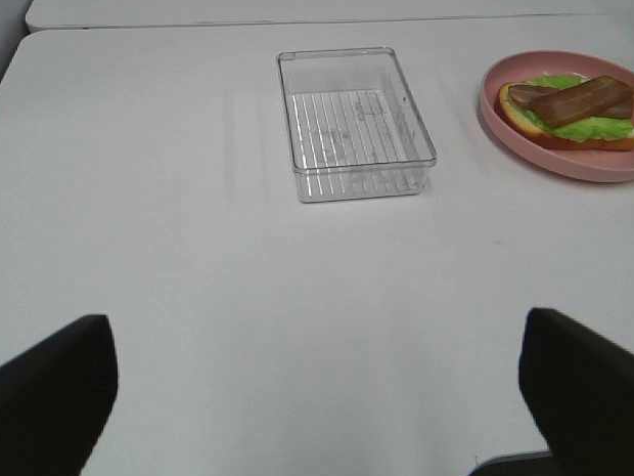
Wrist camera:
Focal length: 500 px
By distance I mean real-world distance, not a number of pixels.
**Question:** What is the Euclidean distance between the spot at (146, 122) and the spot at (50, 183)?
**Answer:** Approximately 0.118 meters.

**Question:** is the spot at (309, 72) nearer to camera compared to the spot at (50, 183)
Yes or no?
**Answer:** No.

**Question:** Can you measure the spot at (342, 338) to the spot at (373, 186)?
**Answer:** Approximately 0.156 meters.

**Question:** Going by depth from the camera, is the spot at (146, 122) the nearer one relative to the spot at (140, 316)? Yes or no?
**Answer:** No.

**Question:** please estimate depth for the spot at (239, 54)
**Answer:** Approximately 0.632 meters.

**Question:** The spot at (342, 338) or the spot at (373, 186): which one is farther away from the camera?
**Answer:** The spot at (373, 186).

